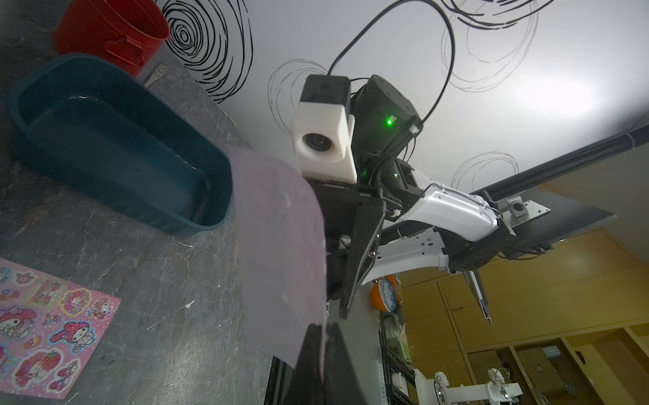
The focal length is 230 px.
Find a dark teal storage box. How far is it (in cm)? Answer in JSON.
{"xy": [98, 134], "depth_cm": 31.3}
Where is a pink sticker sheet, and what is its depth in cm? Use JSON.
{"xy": [55, 315], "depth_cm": 22.2}
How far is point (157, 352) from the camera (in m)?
0.281
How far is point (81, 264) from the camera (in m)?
0.254
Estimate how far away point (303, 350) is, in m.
0.074
